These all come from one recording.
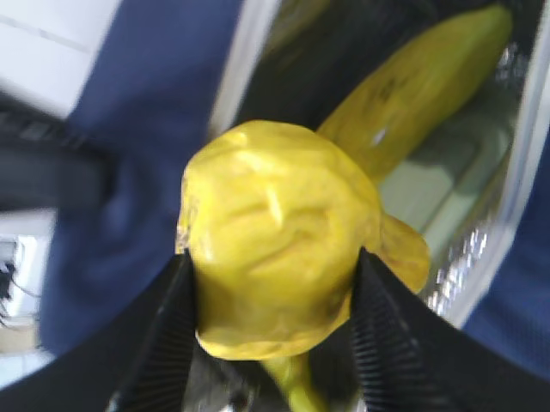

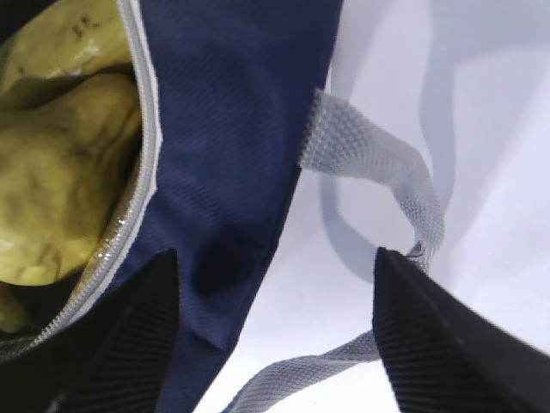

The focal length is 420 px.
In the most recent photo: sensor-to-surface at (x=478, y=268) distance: 0.234 metres
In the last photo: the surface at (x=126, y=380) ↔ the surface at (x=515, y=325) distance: 0.220 metres
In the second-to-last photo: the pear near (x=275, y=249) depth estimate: 0.104 metres
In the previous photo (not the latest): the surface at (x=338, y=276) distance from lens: 0.110 metres
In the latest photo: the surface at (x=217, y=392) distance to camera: 0.288 metres
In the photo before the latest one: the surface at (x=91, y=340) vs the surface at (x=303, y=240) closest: The surface at (x=91, y=340)
